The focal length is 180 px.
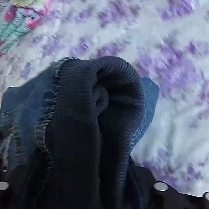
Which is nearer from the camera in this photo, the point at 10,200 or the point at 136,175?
the point at 10,200

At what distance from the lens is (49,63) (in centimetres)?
30.5

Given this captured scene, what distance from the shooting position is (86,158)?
0.274ft

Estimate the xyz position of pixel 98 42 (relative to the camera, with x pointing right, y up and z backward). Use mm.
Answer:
(-7, 85, -235)

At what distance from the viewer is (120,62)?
0.096 metres

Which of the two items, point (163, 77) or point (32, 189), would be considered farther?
point (163, 77)

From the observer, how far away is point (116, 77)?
98 mm

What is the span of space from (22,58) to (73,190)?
1.263ft

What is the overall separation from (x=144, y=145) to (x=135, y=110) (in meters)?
0.032

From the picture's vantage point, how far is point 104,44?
0.725ft

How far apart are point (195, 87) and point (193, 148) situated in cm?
4.5

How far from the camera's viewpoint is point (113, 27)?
0.226m

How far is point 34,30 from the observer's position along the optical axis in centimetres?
43.4

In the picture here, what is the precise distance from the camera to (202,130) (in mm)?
103

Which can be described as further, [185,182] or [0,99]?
[0,99]

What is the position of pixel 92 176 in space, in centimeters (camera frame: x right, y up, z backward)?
(-0.5, -3.4, -8.1)

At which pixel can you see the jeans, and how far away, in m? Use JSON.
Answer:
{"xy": [81, 140], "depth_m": 0.085}

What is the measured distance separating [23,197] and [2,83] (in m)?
0.463
